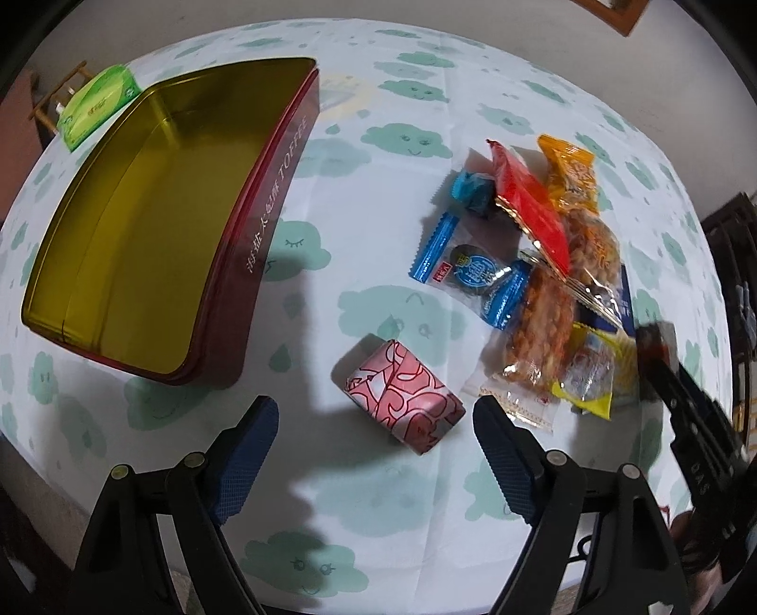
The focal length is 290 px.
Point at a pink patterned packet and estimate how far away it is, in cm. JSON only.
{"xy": [405, 395], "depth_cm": 11.9}
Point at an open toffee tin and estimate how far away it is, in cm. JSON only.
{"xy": [142, 246], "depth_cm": 15.1}
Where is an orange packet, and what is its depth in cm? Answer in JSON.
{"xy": [573, 175], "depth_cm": 17.6}
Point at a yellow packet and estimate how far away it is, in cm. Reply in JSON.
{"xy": [592, 379], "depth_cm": 12.5}
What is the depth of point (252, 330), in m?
0.145
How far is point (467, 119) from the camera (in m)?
0.212
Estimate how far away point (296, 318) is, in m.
0.149
